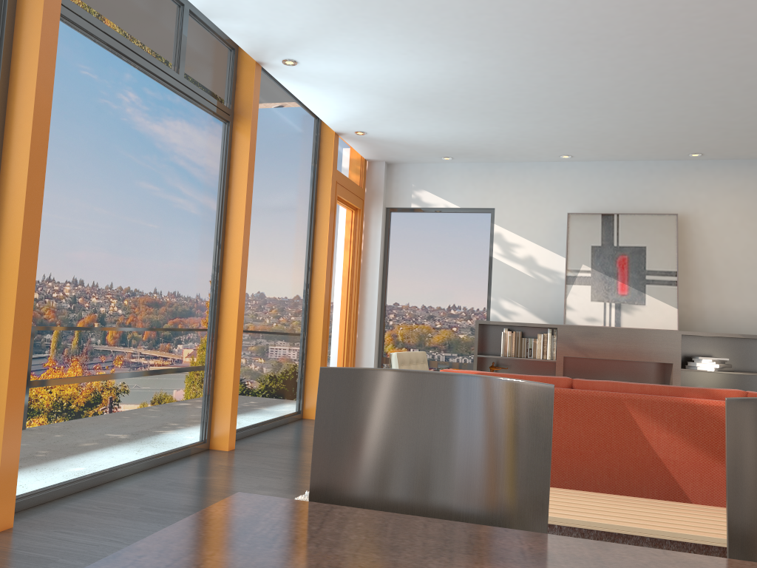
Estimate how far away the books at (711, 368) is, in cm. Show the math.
Endpoints: (685, 367), (730, 367)
True size ~ 47.5 cm
Size in pixels = 730 - 685 = 45 px
Focal length ~ 660 px
Distance = focal length * true size / size in pixels = 660 * 47.5 / 45 = 696.7 cm
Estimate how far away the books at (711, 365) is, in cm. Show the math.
Endpoints: (686, 363), (731, 366)
True size ~ 46.9 cm
Size in pixels = sqrt((731 - 686)**2 + (366 - 363)**2) = 45 px
Distance = focal length * true size / size in pixels = 660 * 46.9 / 45 = 687.9 cm
